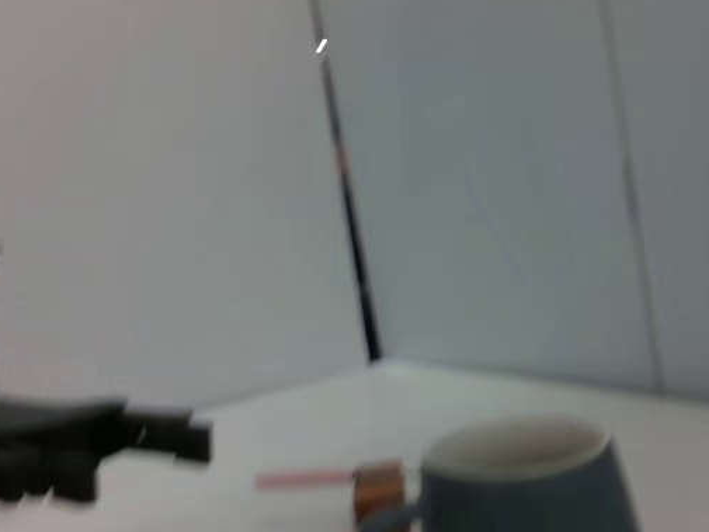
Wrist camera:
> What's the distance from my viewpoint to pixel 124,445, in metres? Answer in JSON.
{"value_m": 0.467}
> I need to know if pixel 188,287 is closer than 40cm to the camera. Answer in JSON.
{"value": false}
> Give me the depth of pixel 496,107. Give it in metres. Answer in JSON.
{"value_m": 0.797}
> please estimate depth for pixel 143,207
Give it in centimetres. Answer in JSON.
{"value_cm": 89.1}
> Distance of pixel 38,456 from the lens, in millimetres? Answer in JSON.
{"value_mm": 428}
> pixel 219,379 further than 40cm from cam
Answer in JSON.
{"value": true}
